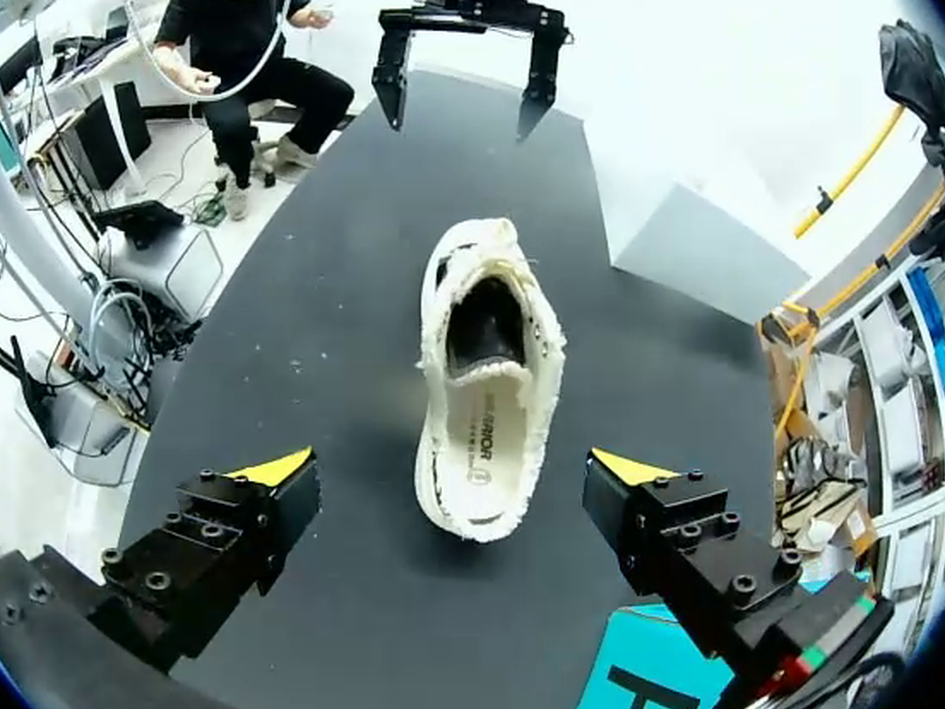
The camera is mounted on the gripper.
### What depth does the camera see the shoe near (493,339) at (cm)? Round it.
23 centimeters

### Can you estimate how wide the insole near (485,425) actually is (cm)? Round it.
5 centimeters

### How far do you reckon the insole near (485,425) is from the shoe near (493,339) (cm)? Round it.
6 centimeters

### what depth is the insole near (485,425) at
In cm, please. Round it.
23 centimeters

